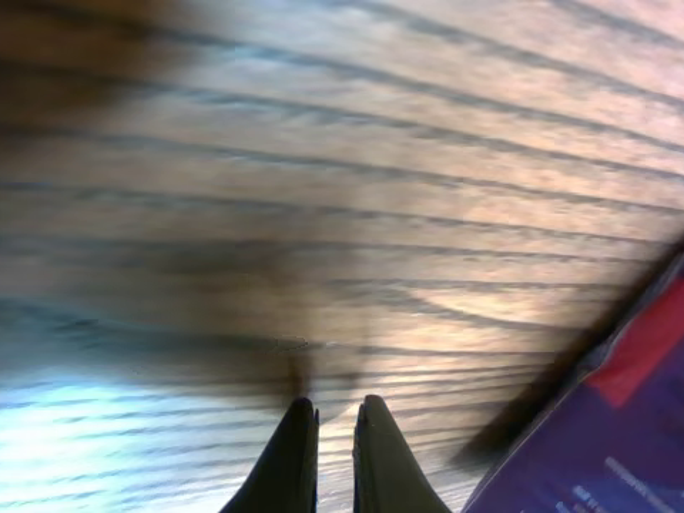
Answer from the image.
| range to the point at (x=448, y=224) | 8 centimeters |
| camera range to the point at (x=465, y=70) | 7 centimeters |
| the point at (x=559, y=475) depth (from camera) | 12 centimeters |
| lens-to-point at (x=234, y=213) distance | 6 centimeters |
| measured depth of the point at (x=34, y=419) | 7 centimeters |
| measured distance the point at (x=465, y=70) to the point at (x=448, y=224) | 3 centimeters |
